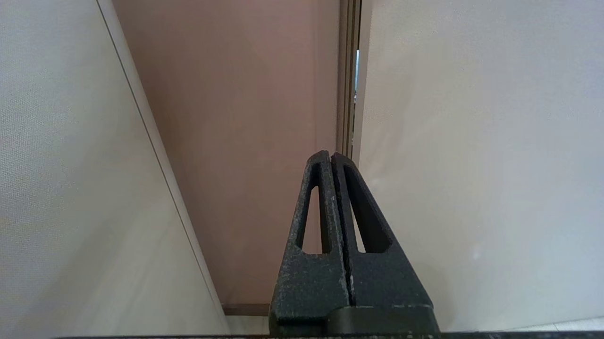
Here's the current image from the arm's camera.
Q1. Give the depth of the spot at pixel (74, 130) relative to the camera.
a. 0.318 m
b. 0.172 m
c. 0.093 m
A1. a

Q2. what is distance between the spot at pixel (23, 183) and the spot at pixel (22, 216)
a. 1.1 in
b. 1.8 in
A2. a

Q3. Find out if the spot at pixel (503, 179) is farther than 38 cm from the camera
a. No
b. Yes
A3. b

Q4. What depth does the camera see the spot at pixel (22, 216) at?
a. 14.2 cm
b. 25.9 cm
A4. b

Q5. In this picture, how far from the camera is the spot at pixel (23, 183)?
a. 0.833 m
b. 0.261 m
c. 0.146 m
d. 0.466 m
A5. b

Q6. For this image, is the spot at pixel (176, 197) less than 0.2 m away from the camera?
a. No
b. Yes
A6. a

